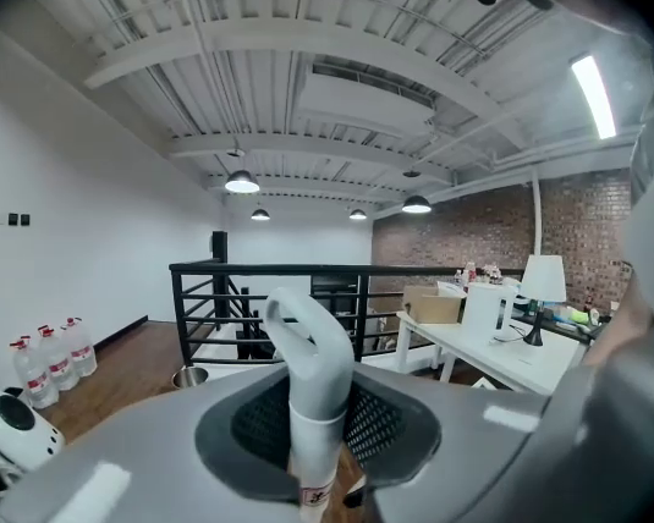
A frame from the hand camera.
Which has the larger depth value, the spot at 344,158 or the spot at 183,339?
The farther one is the spot at 344,158.
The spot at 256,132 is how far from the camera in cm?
About 248cm.
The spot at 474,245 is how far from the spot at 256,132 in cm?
~438cm
